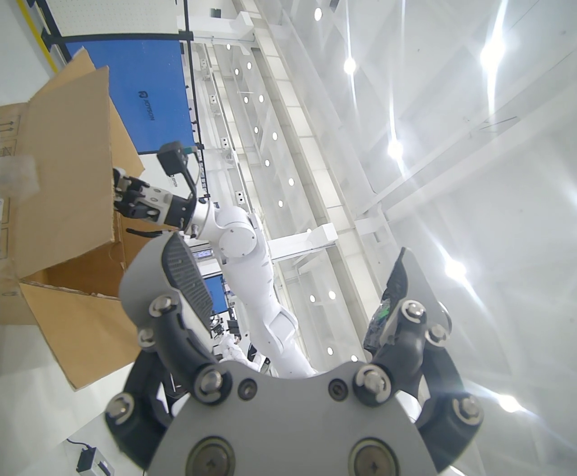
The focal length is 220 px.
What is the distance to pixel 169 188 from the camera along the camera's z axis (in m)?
3.660

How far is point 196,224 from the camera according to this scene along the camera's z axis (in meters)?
0.392

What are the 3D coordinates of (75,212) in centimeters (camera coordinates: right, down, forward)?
(-21.0, -2.4, 19.3)

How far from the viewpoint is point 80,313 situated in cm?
25.5

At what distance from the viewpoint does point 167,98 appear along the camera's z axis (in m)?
2.242

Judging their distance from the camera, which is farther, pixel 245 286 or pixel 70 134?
pixel 245 286

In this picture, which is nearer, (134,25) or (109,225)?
(109,225)

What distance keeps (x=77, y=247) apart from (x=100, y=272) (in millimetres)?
365

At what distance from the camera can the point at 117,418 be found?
0.198ft

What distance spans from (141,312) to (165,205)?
33.4 cm

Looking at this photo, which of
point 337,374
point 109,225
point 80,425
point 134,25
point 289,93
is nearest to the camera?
point 337,374

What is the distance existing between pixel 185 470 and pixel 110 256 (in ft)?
1.903

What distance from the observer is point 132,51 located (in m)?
1.754

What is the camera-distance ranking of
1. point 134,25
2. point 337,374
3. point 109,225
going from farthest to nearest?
1. point 134,25
2. point 109,225
3. point 337,374

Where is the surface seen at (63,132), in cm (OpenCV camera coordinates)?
(-25.7, -11.7, 21.8)

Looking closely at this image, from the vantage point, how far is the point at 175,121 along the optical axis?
8.290 ft

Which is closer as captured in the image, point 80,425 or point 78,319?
point 78,319

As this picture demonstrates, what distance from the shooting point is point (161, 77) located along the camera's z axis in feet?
6.662

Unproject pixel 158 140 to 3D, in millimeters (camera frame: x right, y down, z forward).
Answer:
(-1764, -1265, 2708)

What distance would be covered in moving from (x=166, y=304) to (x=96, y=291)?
21.19 inches

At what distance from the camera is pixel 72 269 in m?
0.440

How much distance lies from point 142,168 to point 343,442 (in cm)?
68.1

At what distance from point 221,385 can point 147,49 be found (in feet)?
9.047
